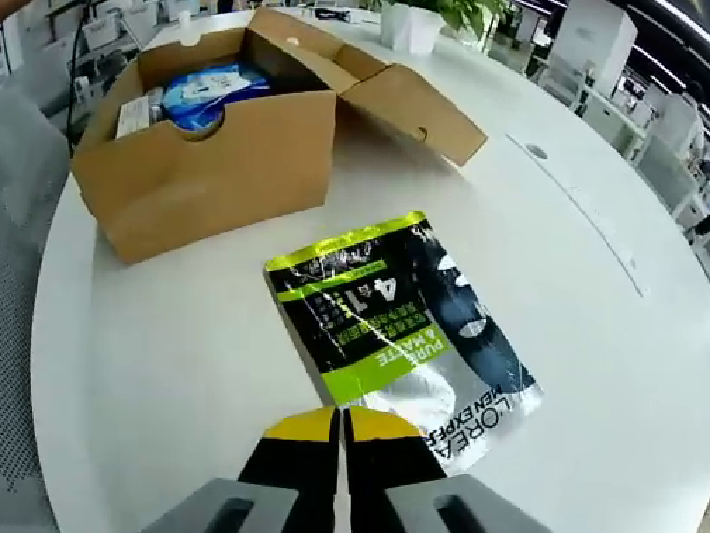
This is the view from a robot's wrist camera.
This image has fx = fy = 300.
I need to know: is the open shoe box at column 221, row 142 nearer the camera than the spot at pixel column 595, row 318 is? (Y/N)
Y

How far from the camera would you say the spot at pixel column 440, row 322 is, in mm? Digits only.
174

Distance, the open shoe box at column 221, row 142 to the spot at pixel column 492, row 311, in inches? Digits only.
7.8

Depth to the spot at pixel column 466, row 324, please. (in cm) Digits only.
17.7

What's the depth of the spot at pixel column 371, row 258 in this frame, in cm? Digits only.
19.5

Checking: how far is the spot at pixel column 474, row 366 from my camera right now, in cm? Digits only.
16.1

